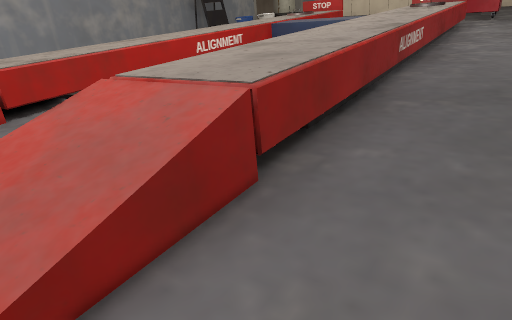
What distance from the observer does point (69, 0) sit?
11.962 ft

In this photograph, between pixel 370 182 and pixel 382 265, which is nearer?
pixel 382 265

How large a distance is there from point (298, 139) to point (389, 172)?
360 millimetres

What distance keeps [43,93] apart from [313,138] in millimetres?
1507

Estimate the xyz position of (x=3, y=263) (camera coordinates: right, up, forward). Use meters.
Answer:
(-0.390, -0.160, 0.553)

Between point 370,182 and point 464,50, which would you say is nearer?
point 370,182

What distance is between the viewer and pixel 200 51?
2794 mm

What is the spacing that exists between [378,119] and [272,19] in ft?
9.966

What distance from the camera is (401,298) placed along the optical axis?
1.803 feet

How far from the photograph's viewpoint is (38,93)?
6.126ft

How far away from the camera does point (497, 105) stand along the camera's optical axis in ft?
4.470

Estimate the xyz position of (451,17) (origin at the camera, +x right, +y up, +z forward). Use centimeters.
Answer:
(181.3, 132.1, 331.5)

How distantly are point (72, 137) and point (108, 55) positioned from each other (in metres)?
1.486

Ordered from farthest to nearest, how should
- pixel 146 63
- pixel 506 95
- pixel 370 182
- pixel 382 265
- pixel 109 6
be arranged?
pixel 109 6 > pixel 146 63 > pixel 506 95 > pixel 370 182 > pixel 382 265

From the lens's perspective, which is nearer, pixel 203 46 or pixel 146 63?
pixel 146 63

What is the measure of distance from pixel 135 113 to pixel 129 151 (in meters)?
0.182

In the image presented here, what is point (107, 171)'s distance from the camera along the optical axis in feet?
2.297

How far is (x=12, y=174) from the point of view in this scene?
783 millimetres

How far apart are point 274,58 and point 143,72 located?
17.43 inches

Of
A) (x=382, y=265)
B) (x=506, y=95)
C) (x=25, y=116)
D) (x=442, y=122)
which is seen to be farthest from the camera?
(x=25, y=116)

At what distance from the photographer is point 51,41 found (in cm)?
356.6

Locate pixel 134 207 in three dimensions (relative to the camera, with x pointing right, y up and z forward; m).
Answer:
(-0.214, -0.083, 0.628)

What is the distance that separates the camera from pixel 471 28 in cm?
377.2
